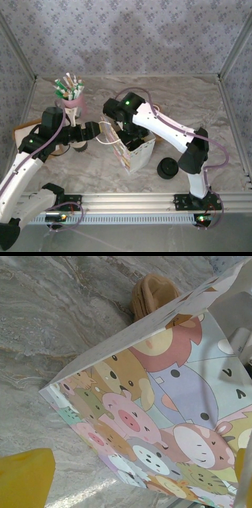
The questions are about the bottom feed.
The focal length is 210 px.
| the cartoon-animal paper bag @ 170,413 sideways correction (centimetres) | 2.1 to the right |
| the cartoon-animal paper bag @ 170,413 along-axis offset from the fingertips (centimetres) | 7.1 |
